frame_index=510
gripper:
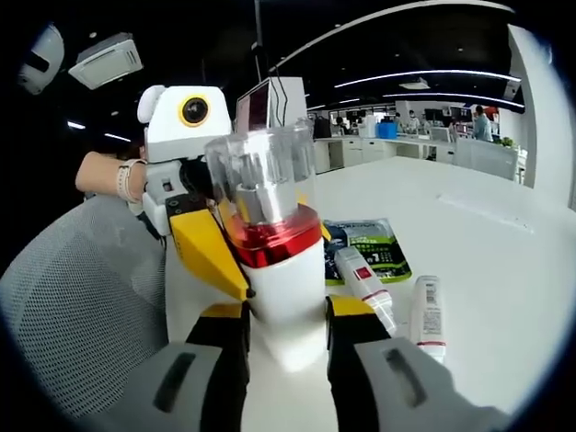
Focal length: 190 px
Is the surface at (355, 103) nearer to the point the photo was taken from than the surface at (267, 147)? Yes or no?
no
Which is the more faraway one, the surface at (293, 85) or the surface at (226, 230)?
the surface at (293, 85)
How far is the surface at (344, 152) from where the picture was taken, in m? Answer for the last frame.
about 2.93m
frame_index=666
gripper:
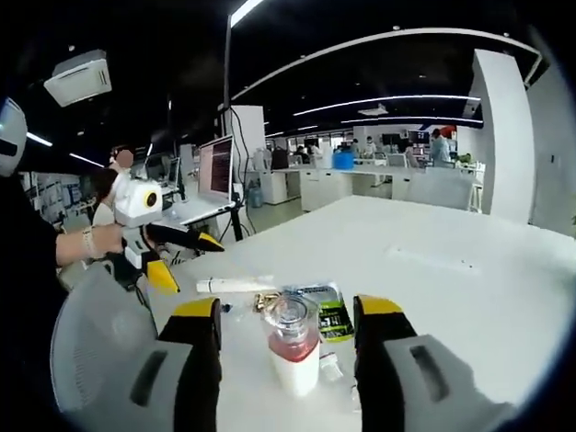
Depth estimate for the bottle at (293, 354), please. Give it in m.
about 0.13m
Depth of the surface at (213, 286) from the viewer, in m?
about 0.39m
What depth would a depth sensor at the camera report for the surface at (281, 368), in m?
about 0.14m
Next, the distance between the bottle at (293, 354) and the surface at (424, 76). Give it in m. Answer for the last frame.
about 4.16m
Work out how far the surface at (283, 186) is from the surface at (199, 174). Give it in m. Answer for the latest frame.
about 3.16m
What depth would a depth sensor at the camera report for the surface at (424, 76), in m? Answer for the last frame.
about 2.15m
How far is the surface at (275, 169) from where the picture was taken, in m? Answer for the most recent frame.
about 3.74m
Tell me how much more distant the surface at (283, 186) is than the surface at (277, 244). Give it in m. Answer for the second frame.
about 3.32m
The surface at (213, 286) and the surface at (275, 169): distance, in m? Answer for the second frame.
about 3.52m
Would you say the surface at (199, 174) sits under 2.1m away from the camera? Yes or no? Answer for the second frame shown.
yes
